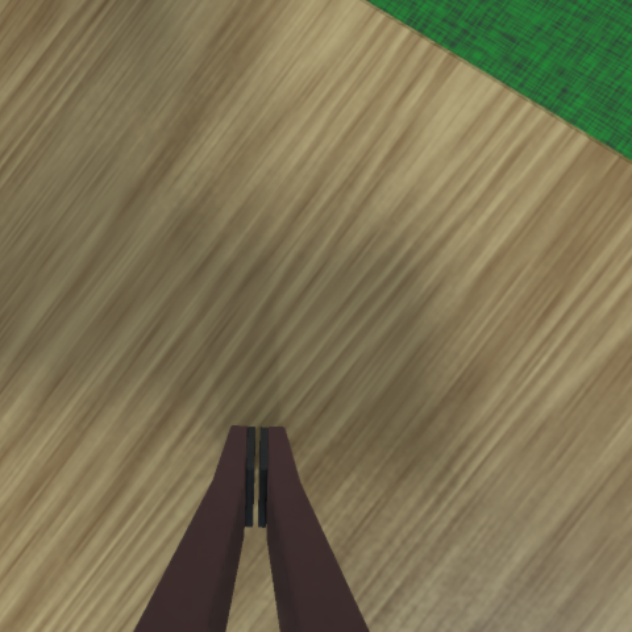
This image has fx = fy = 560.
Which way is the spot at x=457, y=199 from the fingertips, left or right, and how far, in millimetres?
Right 46 mm
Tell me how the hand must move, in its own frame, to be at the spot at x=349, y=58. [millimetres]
Right 22 mm, up 89 mm and forward 33 mm
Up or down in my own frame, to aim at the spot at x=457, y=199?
Up
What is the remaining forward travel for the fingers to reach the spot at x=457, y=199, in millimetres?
18 mm
